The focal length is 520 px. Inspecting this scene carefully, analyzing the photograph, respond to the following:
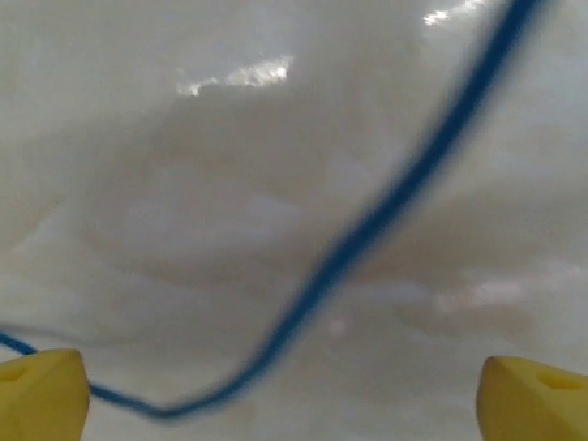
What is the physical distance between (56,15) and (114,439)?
0.373ft

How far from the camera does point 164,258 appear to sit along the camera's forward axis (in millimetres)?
121

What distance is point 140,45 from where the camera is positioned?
0.330 ft

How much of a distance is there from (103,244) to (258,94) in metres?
0.052

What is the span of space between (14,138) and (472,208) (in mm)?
101

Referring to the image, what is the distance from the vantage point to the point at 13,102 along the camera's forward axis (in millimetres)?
108

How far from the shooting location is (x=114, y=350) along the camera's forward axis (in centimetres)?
13.4

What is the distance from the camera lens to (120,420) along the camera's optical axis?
144 millimetres

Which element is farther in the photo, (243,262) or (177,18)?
(243,262)

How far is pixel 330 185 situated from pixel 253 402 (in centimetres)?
6.4

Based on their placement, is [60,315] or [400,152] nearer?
[400,152]

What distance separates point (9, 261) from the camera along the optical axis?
12.5 centimetres

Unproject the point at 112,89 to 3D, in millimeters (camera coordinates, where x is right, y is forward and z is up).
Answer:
(-38, 105, 27)

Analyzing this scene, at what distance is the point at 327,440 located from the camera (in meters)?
0.139

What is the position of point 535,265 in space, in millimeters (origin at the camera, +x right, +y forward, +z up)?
(52, 112, -10)

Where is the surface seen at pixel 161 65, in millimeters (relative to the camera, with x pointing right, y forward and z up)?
(-27, 102, 31)

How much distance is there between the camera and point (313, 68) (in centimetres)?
9.9

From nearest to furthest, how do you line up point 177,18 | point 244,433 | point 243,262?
point 177,18 → point 243,262 → point 244,433

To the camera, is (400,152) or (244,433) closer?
(400,152)

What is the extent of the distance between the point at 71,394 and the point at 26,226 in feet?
0.164

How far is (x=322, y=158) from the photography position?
10.7 centimetres

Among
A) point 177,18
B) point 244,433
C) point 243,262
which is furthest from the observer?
point 244,433

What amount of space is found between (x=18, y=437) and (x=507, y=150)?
0.319ft
